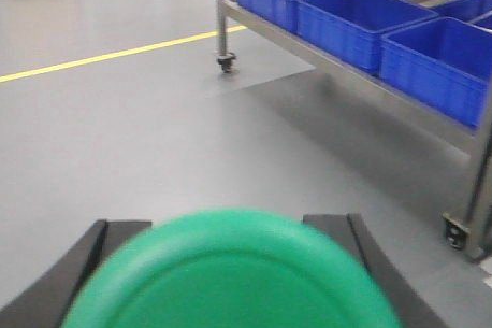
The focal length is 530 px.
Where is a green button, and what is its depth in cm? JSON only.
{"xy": [231, 314], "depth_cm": 7.5}
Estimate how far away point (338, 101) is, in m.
2.404
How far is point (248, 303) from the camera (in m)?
0.076
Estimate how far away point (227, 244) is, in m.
0.079
